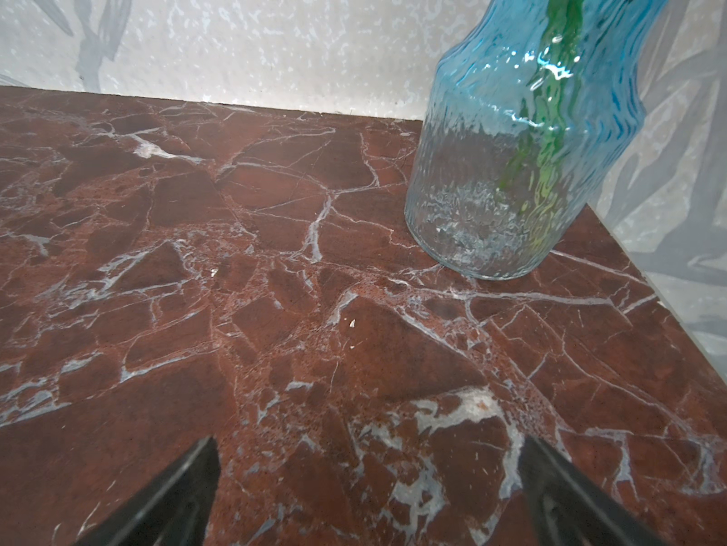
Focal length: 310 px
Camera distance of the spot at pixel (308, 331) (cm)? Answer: 19.4 cm.
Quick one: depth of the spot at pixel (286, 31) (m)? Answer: 0.345 m.
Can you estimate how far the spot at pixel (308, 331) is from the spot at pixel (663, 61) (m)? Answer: 0.421 m.
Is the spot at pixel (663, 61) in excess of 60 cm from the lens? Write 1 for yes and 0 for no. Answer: 0
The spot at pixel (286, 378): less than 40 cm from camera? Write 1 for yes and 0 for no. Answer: 1
